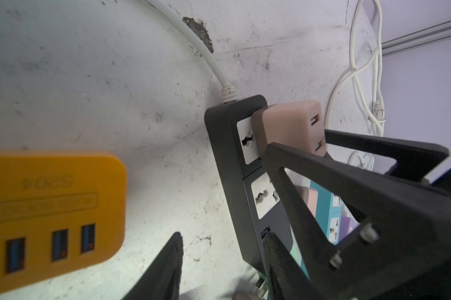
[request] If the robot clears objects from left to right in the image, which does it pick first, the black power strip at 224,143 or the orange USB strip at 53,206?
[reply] the orange USB strip
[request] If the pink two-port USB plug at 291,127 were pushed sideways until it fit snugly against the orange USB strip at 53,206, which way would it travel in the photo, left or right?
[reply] left
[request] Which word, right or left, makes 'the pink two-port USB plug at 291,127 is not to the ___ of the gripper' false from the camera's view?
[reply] right
